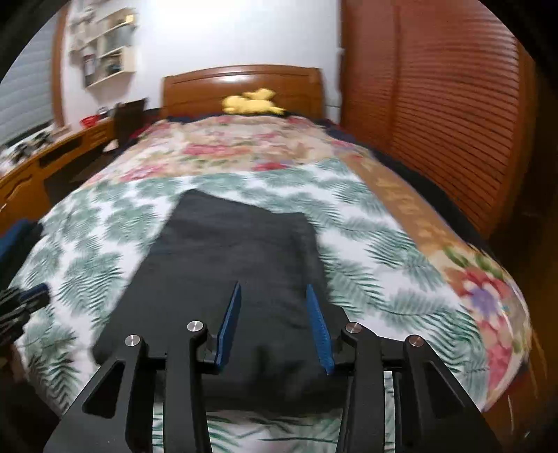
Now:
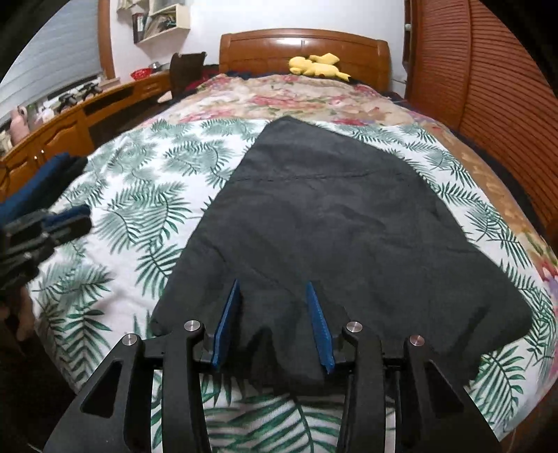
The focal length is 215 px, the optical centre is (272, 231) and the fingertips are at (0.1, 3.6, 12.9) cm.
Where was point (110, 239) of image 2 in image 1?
[70, 305]
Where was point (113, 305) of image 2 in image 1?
[80, 354]
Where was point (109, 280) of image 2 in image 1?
[75, 338]
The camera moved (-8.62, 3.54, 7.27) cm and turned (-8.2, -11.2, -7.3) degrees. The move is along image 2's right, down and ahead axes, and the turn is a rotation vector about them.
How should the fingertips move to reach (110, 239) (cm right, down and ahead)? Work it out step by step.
Match in image 1: (70, 305)
Lens distortion: too large to triangulate
Depth ≈ 22.6 cm
Right of the camera ≈ -21.6 cm
Down from the camera ≈ 1.0 cm
From the fingertips = (right, down, depth) - fingertips = (-21.6, 1.0, 22.6) - (0.1, 3.6, 12.9) = (-21.7, -2.6, 9.7) cm
Would closing now pinch that exact spot? no
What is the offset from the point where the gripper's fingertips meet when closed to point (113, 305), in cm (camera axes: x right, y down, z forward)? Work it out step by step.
Match in image 1: (80, 354)
Lens distortion: too large to triangulate
Depth ≈ 16.0 cm
Right of the camera ≈ -15.7 cm
Down from the camera ≈ 7.3 cm
From the fingertips = (right, down, depth) - fingertips = (-15.7, 7.3, 16.0) - (0.1, 3.6, 12.9) = (-15.8, 3.7, 3.1) cm
Would closing now pinch that exact spot? no
